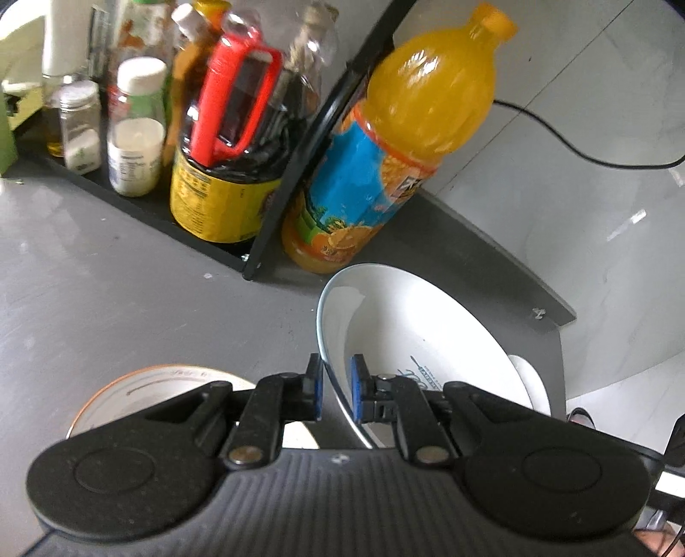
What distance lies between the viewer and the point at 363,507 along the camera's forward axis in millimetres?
45

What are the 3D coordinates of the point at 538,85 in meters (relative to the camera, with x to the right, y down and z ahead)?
(0.221, -0.222, 0.248)

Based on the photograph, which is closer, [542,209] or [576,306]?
[542,209]

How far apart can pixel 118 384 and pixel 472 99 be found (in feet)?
0.965

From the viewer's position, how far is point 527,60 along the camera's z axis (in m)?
0.230

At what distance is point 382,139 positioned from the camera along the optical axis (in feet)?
0.625

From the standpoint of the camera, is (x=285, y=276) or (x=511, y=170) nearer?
(x=285, y=276)

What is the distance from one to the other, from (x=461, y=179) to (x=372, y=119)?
0.245m

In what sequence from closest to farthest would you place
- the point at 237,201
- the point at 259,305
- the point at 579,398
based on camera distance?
the point at 237,201, the point at 259,305, the point at 579,398

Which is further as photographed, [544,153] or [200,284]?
[544,153]

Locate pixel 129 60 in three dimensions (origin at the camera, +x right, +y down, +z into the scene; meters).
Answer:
(-0.176, -0.189, 0.172)

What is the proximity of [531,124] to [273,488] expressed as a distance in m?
0.409

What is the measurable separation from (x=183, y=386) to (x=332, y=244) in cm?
17.0

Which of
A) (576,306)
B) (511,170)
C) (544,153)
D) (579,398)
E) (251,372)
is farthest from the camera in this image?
(579,398)

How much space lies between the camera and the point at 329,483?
51mm

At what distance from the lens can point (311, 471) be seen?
5.4cm

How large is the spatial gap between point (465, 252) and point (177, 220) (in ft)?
1.299

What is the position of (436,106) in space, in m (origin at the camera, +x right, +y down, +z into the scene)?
(0.059, -0.108, 0.163)

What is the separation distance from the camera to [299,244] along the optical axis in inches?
11.54

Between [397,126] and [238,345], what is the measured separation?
210 millimetres

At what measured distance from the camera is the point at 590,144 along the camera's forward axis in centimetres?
27.4

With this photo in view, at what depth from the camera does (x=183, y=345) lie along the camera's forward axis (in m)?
0.237

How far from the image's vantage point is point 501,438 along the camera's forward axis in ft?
0.199
